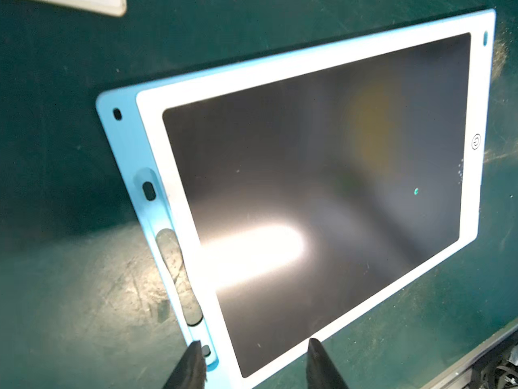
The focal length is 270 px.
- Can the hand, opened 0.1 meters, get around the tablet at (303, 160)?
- No.
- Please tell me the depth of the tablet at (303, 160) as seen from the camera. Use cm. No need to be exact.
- 16 centimeters.
